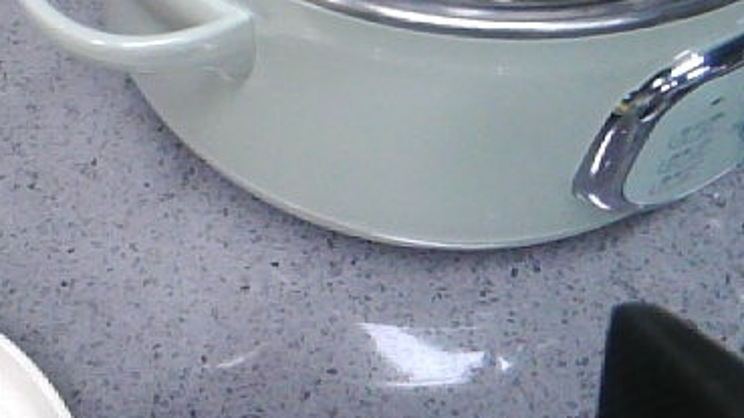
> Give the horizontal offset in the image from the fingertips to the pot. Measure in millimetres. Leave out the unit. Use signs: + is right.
+62
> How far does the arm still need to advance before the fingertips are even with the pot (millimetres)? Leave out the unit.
120
